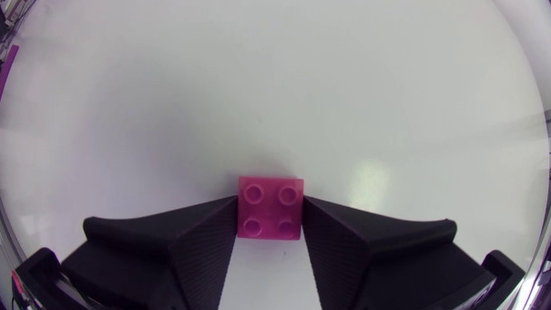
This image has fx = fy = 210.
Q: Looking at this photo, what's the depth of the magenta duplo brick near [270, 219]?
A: 12 cm.
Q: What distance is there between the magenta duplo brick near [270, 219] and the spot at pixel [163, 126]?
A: 9 cm.
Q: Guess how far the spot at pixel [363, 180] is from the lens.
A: 12 cm.
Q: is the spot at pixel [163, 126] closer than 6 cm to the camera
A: No.
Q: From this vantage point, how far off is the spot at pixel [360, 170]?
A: 12 cm.
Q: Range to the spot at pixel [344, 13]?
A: 13 cm.
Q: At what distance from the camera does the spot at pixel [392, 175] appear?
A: 12 cm.
